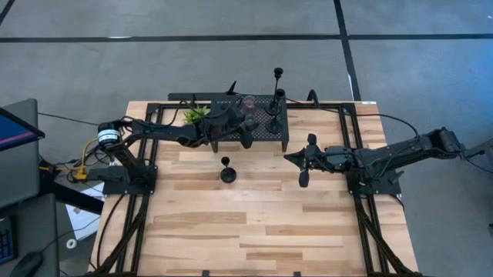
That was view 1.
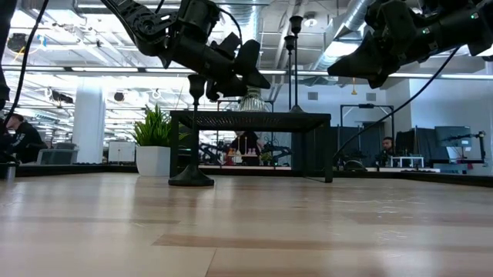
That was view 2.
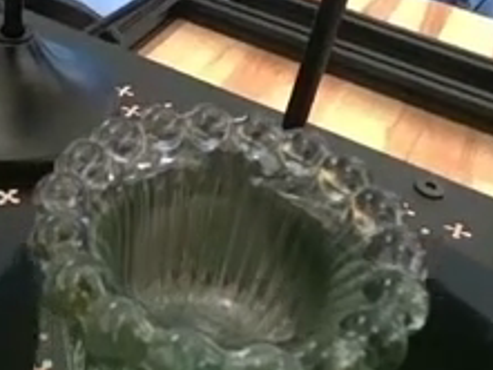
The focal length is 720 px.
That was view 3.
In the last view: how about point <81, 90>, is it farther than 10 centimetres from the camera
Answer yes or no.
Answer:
Yes
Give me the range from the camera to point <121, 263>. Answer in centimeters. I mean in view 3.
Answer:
8.6 centimetres
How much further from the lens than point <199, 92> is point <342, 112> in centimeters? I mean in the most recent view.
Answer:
26.3 centimetres
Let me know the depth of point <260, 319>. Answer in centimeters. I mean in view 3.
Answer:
9.2 centimetres
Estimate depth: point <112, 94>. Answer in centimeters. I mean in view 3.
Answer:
23.4 centimetres
